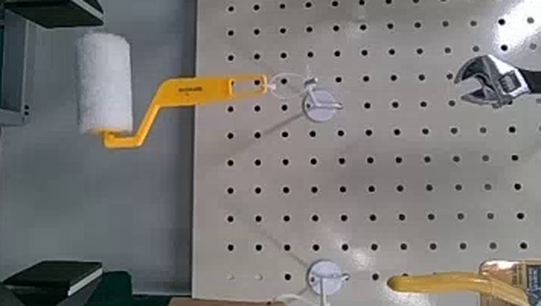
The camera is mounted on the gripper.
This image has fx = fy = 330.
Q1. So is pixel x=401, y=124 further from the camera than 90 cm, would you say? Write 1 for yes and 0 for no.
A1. 0

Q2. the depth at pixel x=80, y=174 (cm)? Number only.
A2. 39.0

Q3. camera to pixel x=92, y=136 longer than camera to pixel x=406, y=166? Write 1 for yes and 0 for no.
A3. 1

